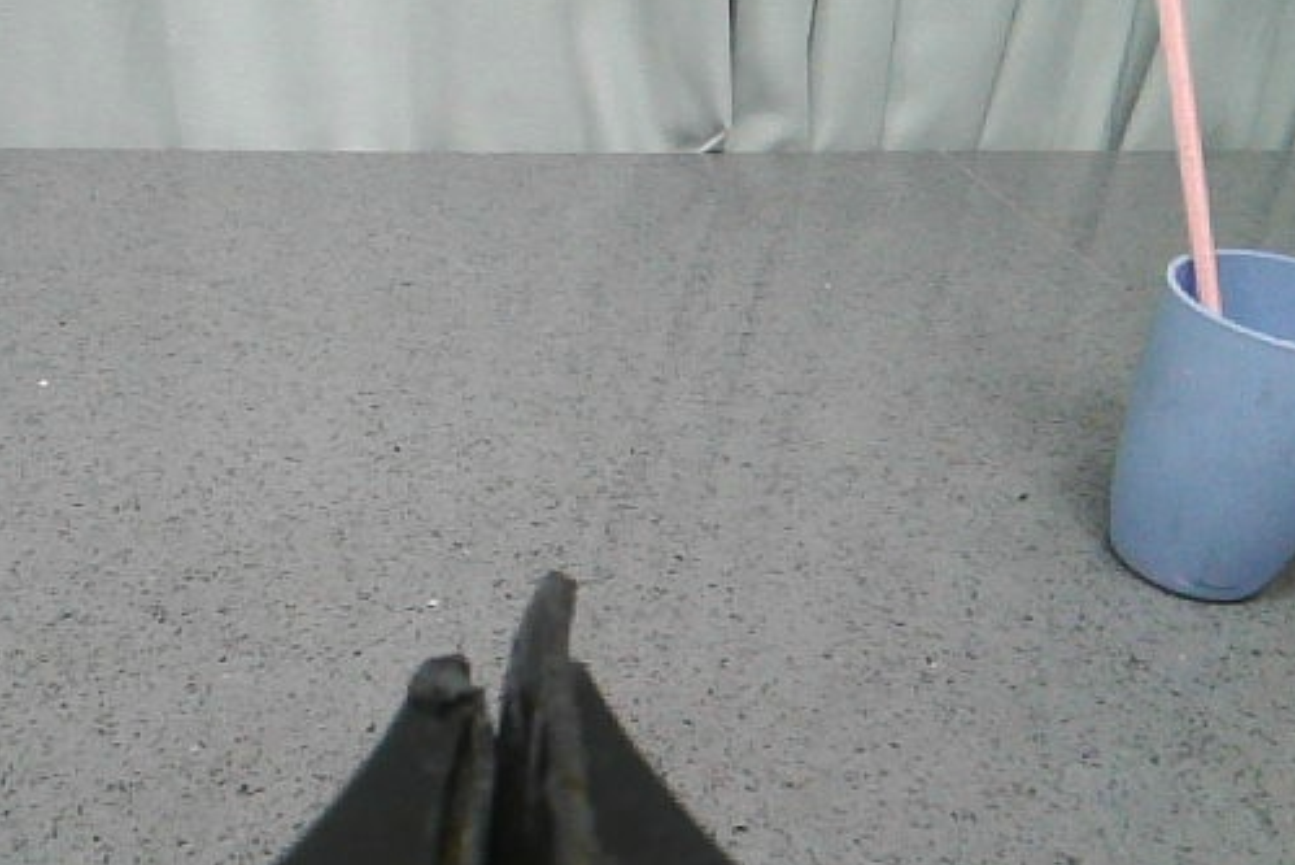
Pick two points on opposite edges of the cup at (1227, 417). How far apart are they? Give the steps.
Physical size: about 12.1 cm
Opposite edges: (1227, 250), (1227, 598)
Size in pixels = 598 - 250 = 348 px
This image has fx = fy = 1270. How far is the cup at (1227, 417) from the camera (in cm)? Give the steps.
Distance = focal length * physical size / size in pixels = 1270 * 12.1 / 348 = 44.2 cm
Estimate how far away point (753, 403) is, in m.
0.554
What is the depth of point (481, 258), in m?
0.669
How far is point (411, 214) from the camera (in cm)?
71.4
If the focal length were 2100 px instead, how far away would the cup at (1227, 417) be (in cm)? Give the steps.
Distance = focal length * physical size / size in pixels = 2100 * 12.1 / 348 = 73.0 cm
